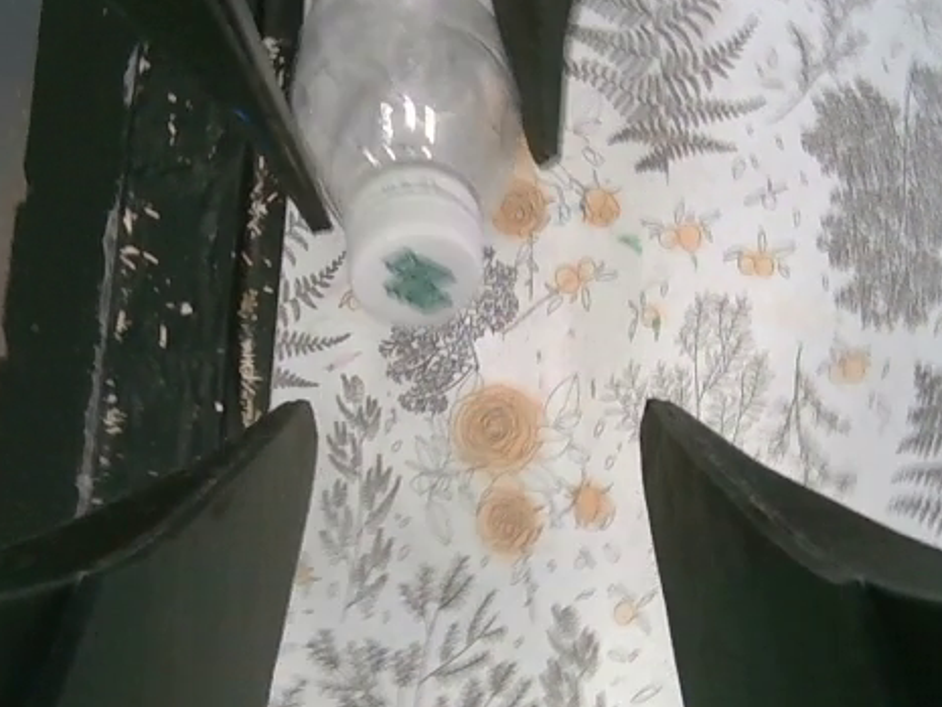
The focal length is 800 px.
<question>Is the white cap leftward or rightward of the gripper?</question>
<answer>Pretty sure it's left.</answer>
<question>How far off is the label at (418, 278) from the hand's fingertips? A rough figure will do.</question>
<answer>That's about 36mm.</answer>
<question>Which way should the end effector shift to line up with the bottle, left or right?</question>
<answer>I'd say left.</answer>
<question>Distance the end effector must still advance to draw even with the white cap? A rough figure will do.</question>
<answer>Something like 36mm.</answer>
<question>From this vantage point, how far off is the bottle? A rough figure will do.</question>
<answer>I'd estimate 187mm.</answer>
